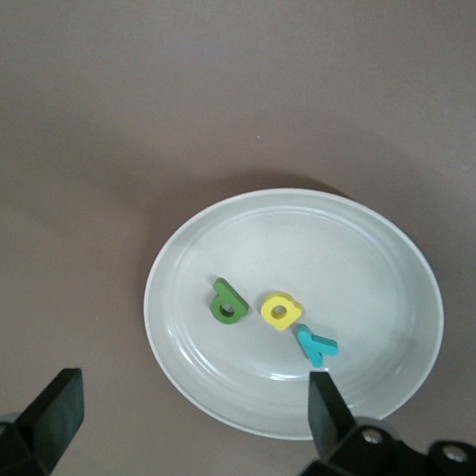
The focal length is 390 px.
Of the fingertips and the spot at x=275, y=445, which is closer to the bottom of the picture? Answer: the spot at x=275, y=445
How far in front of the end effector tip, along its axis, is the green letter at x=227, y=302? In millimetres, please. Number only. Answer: 112
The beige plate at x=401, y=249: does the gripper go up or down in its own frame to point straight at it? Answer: up
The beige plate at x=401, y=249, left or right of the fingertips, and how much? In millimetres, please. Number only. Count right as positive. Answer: +119
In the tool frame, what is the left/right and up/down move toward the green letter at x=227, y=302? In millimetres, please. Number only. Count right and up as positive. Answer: (+14, +1)
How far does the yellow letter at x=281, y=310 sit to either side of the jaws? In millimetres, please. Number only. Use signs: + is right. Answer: +52
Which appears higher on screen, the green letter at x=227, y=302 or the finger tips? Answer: the green letter at x=227, y=302
